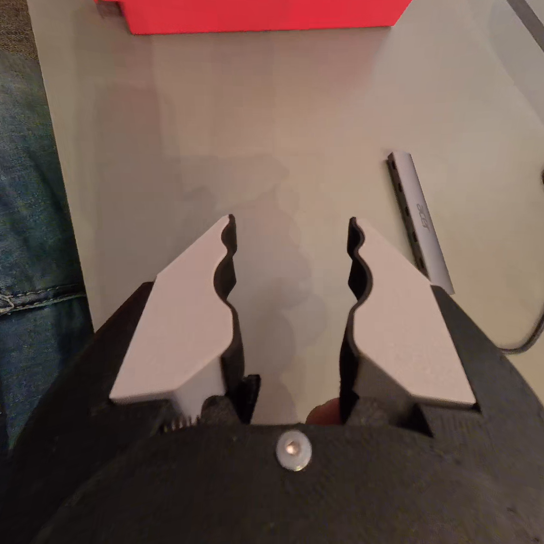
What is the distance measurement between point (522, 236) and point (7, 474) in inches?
15.45

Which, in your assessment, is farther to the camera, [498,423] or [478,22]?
[478,22]

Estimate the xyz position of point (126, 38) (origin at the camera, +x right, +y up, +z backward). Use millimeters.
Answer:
(-107, 173, -211)

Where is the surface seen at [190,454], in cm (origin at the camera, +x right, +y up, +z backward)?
(-1.3, -3.0, -5.3)

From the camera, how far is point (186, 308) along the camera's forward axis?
0.085m

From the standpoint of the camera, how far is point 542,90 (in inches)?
12.83

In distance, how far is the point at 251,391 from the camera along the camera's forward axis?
0.169 meters

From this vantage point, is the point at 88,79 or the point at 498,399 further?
the point at 88,79

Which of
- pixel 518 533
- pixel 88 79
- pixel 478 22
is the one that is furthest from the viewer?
pixel 478 22

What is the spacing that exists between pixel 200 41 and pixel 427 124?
0.215 m

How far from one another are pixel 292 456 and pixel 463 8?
53.1 cm

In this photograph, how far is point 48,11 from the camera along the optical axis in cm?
20.3

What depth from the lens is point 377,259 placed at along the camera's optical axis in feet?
0.328

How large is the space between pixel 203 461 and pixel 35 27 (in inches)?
11.26

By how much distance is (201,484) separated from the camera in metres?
0.050

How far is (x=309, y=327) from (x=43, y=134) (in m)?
0.240

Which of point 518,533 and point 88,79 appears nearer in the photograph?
point 518,533

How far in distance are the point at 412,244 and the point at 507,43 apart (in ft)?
1.187

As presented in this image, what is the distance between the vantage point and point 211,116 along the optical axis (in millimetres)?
211

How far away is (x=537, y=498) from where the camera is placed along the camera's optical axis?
1.89 inches

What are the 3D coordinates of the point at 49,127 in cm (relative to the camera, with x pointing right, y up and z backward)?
(-16.8, 11.2, -22.8)

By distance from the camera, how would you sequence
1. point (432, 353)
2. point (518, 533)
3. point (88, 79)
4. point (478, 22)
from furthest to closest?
1. point (478, 22)
2. point (88, 79)
3. point (432, 353)
4. point (518, 533)

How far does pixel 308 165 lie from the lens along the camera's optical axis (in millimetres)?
219
